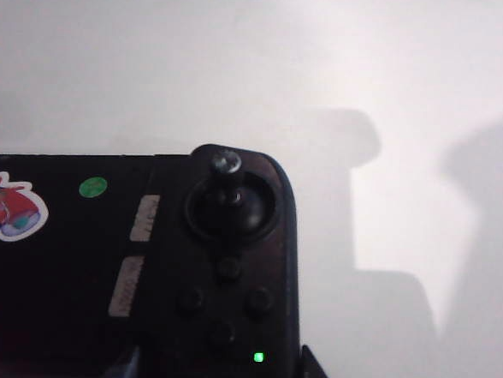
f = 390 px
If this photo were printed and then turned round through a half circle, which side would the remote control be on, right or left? Right.
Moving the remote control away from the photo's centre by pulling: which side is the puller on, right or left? Left.
